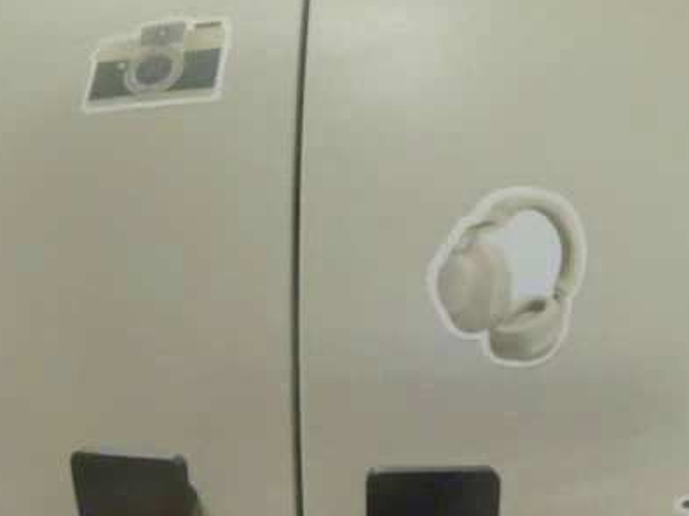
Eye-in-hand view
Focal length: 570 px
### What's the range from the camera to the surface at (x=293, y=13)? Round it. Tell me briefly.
16 cm from the camera.

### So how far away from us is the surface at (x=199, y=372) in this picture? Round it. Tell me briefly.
Estimated at 14 cm.

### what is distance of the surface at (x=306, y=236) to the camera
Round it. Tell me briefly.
14 cm or so.

